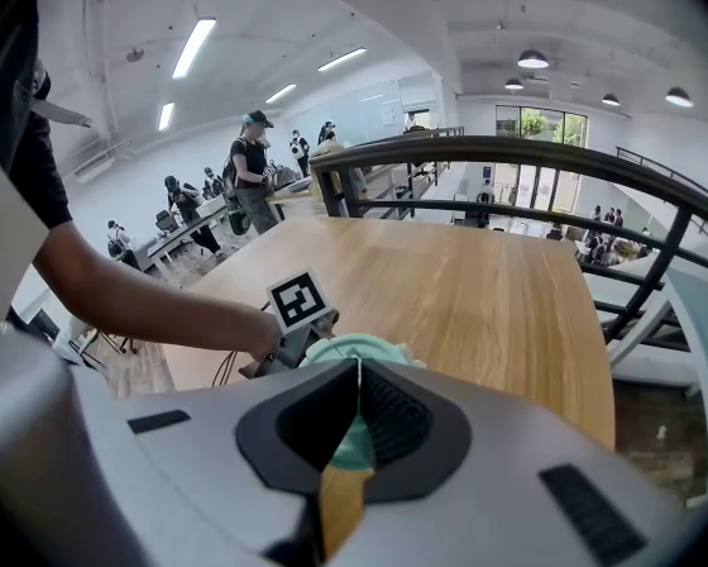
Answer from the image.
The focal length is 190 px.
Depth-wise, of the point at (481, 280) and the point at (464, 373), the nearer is the point at (464, 373).
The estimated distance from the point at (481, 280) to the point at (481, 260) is 0.07 meters.
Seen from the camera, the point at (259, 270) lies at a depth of 0.60 meters.
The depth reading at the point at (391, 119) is 3.77 meters.
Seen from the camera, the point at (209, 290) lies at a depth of 0.58 meters.
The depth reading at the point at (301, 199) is 1.38 meters.
